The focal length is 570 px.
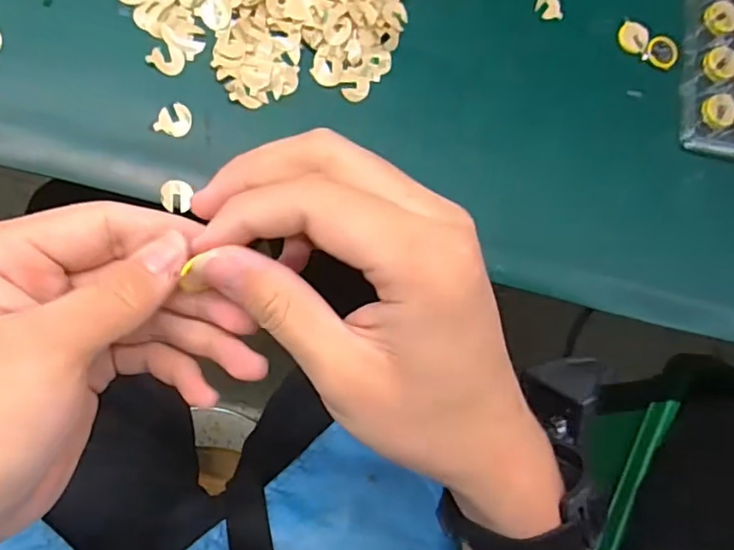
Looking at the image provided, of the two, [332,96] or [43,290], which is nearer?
[43,290]

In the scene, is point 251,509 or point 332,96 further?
point 251,509

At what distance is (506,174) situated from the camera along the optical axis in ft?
1.21

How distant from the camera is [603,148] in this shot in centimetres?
38.6

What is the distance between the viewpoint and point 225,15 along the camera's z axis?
328 mm

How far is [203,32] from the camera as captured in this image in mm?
326

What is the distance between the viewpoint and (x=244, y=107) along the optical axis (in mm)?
325

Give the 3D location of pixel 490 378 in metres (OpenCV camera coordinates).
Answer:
(0.040, 0.035, 0.195)

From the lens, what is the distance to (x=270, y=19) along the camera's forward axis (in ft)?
1.10

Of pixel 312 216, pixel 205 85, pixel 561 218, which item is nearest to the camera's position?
pixel 312 216

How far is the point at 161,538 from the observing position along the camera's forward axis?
38.6 cm

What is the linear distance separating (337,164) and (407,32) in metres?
0.20

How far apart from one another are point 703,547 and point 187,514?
0.38m

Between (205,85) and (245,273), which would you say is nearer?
(245,273)

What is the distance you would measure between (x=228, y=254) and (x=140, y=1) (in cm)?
20.9

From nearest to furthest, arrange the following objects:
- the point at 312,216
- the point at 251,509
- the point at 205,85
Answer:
the point at 312,216 → the point at 205,85 → the point at 251,509

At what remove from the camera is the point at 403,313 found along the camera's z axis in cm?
18.0

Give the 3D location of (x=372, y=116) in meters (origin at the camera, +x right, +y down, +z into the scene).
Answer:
(0.000, -0.090, 0.348)

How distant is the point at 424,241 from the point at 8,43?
26.6 centimetres

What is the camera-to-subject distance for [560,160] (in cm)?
38.0

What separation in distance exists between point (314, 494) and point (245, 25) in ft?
1.10

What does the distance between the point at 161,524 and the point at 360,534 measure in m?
0.16

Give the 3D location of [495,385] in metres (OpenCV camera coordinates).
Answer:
(0.042, 0.038, 0.198)
